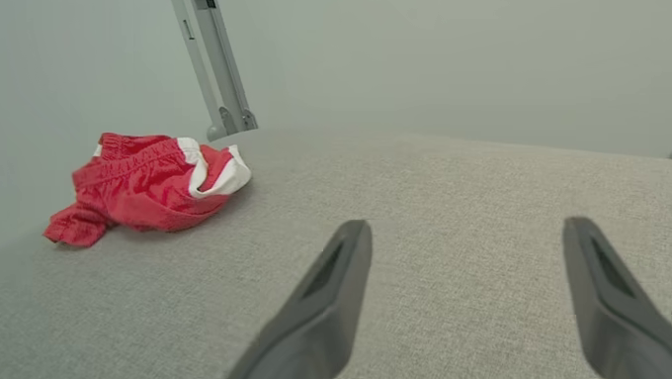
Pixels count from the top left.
The image puts the surface at (159, 73) at a depth of 42.0 in.
The surface at (383, 227) lies at roughly 15.3 in from the camera.
Comparing the surface at (159, 149) and the surface at (621, 368), the more distant object is the surface at (159, 149).
Of the surface at (270, 92) and the surface at (376, 217), the one in front from the camera's view is the surface at (376, 217).
The surface at (376, 217) and the surface at (501, 250) sit about 4.5 in from each other.
The distance from the camera to the surface at (501, 250) is 12.9 in.
The Euclidean distance from the surface at (159, 149) to the surface at (270, 92) measures 30.0 in.
